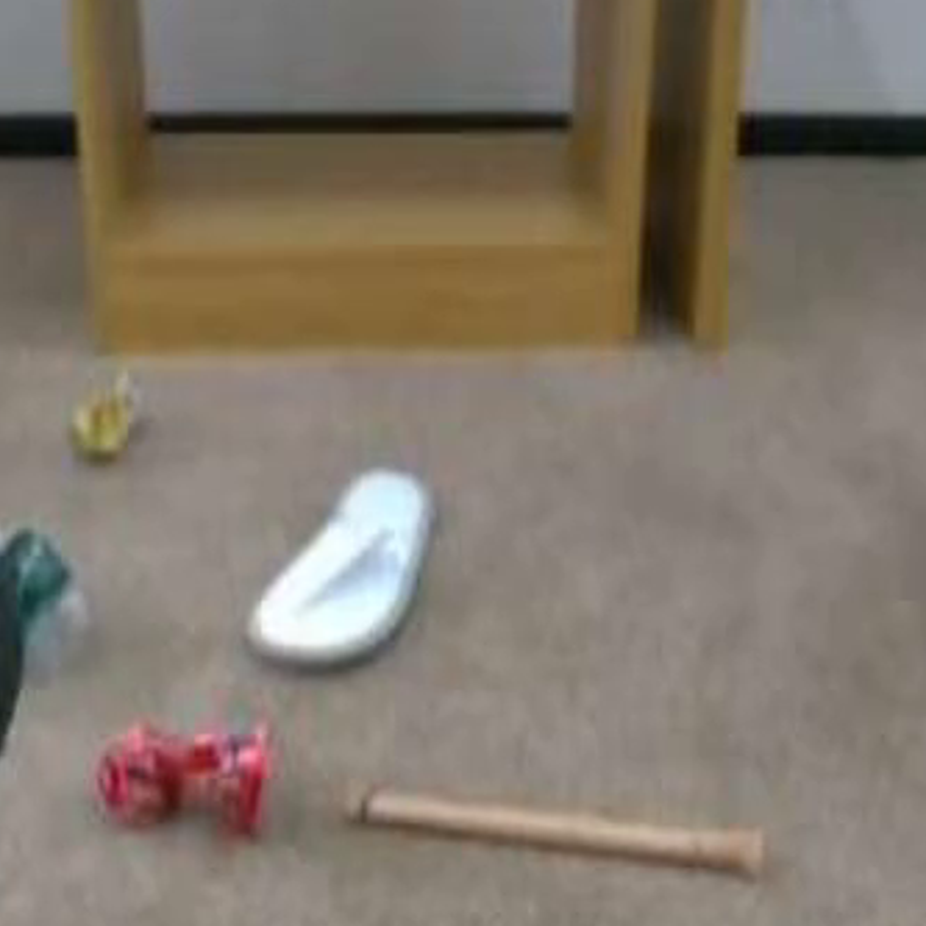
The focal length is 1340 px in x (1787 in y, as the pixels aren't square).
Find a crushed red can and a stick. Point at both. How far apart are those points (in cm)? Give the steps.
Crushed red can: pixel (182, 771), depth ≈ 84.7 cm
Stick: pixel (557, 830), depth ≈ 84.9 cm
Gap in the image plane ≈ 24.0 cm
Depth gap = 84.9 - 84.7 = 0.2 cm
Distance = √(gap in the image plane² + depth gap²) = √(24.0² + 0.2²) = 24.0 cm
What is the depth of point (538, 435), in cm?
130.4
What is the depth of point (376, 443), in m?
1.28
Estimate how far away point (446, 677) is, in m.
0.99
